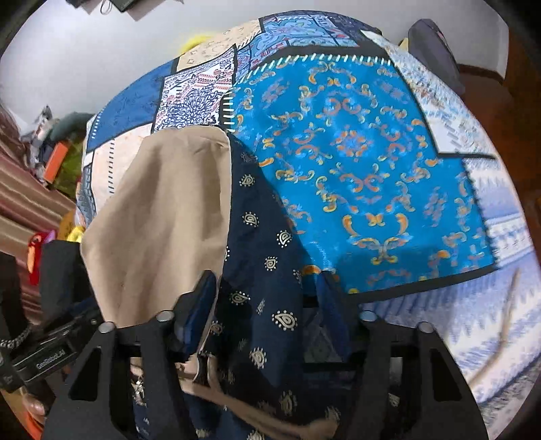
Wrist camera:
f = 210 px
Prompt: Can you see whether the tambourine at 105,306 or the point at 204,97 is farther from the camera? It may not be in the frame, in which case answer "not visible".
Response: not visible

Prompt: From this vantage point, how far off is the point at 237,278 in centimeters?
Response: 11.6 cm

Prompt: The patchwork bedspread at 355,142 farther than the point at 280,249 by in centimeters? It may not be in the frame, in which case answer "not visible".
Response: 4.5 cm

